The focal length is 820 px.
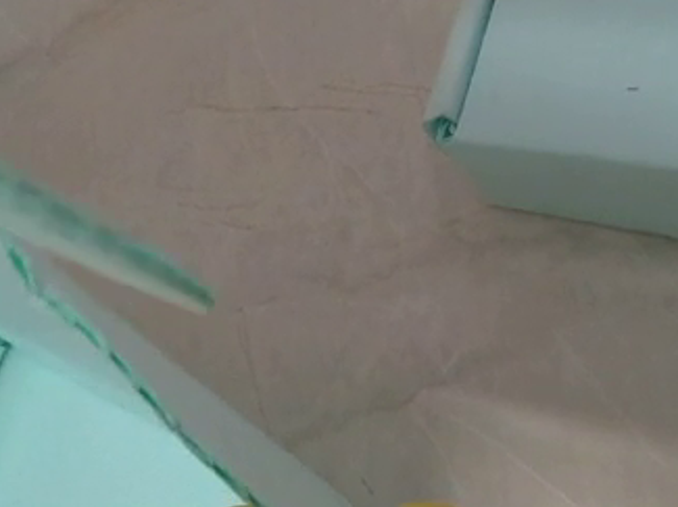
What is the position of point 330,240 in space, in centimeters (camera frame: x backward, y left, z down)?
(-21.9, 0.2, -0.3)

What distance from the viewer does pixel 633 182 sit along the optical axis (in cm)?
15.6

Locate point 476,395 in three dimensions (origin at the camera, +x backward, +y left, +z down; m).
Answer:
(-0.191, -0.032, 0.033)

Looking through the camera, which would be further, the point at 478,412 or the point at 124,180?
the point at 124,180

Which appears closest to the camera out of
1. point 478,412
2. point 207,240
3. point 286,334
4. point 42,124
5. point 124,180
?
point 478,412

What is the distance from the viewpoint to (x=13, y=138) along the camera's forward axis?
287 millimetres

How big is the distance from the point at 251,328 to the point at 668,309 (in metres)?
0.105

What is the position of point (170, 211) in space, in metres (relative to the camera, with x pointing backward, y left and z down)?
(-0.247, 0.051, -0.013)

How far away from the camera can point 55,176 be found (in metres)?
0.272

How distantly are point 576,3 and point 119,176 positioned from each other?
154 millimetres

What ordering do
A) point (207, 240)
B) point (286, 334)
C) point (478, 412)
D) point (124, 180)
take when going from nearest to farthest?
point (478, 412) → point (286, 334) → point (207, 240) → point (124, 180)

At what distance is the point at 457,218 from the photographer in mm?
205

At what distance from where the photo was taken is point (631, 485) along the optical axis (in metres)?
0.171

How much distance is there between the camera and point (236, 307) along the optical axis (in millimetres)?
226

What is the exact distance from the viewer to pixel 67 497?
229mm

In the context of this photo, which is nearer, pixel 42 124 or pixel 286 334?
pixel 286 334

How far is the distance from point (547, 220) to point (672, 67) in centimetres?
5.4

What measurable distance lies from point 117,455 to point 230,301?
0.053m

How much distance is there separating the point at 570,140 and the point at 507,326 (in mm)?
54

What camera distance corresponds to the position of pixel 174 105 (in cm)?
25.8

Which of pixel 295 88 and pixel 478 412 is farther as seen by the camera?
pixel 295 88

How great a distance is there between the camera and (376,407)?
0.200m
